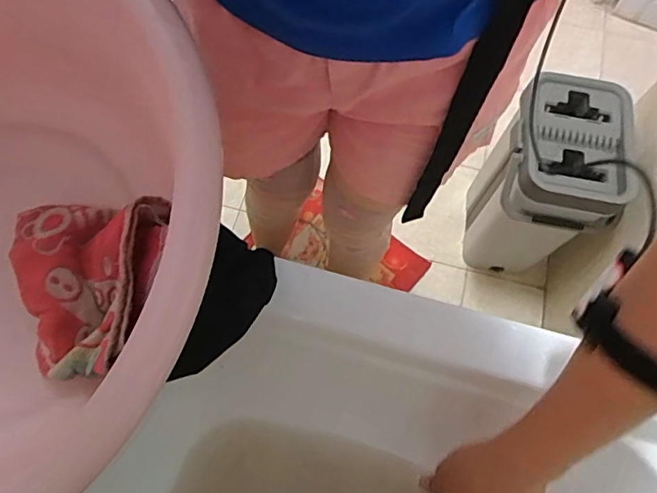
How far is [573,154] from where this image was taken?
1.02 m

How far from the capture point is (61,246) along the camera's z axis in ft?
1.16

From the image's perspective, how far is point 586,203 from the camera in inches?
39.06

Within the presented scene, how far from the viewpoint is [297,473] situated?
0.52 m

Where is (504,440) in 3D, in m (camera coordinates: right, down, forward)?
(0.128, 0.142, 0.402)

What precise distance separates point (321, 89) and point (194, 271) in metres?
0.34

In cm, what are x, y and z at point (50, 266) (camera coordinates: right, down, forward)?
(-18.5, 1.3, 34.7)

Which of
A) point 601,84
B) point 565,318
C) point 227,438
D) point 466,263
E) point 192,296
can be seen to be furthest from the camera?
point 466,263

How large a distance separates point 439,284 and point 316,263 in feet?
0.97

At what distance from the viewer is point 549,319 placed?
48.22 inches

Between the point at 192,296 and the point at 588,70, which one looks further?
the point at 588,70

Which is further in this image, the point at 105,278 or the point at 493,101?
the point at 493,101

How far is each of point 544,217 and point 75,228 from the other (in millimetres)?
881

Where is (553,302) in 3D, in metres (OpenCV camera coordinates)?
(0.504, 0.125, 1.235)

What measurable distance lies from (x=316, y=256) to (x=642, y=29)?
1.14 m

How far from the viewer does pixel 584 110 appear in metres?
1.03

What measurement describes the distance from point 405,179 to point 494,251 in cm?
70.0

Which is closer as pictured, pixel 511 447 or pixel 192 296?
pixel 192 296

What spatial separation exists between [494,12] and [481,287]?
0.94 m

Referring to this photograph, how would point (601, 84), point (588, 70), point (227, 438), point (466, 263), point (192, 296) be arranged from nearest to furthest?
1. point (192, 296)
2. point (227, 438)
3. point (601, 84)
4. point (466, 263)
5. point (588, 70)

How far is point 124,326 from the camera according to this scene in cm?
31.1

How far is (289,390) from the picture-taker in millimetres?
536

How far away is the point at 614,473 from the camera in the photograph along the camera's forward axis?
49.2cm
